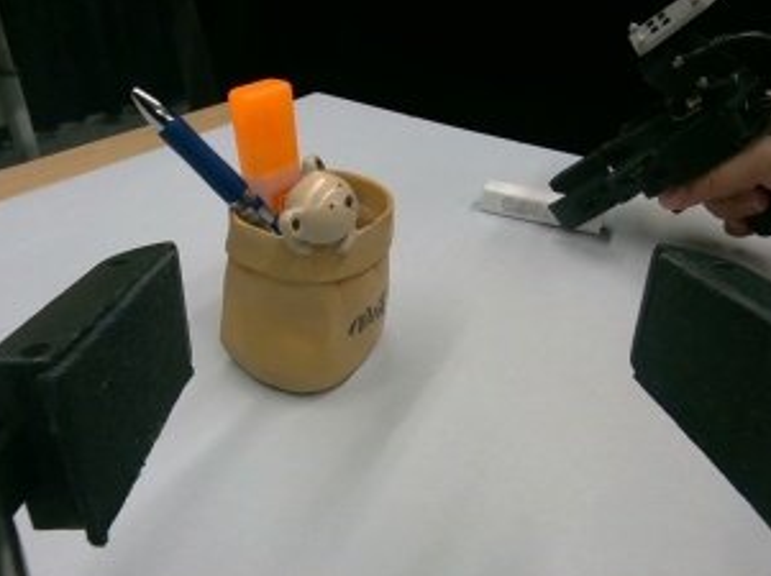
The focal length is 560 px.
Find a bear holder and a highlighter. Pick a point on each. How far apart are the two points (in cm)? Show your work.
Bear holder: pixel (306, 285), depth: about 22.5 cm
Highlighter: pixel (259, 101), depth: about 22.1 cm
Gap in the image plane: about 7.6 cm
Depth gap = 22.5 - 22.1 = 0.4 cm
Total distance = sqrt(gap in the image plane^2 + depth gap^2) = sqrt(7.6^2 + 0.4^2) = 7.6 cm
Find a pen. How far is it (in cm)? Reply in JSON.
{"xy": [180, 136], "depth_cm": 20.9}
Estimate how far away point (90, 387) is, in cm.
7.1
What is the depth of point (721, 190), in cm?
34.9
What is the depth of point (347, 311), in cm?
23.8
